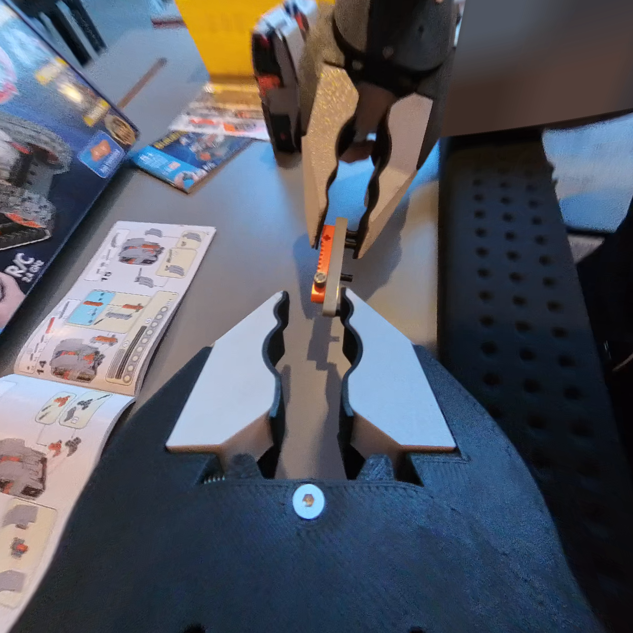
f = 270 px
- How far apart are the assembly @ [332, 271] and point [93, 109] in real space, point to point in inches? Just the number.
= 14.5
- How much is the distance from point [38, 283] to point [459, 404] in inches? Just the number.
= 15.7
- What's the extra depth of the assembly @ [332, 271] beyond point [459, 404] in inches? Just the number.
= 3.6
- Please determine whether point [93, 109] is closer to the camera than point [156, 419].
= No
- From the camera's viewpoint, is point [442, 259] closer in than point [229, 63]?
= Yes
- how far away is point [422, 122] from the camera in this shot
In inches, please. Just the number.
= 6.3
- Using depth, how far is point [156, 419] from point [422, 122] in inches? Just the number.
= 7.9
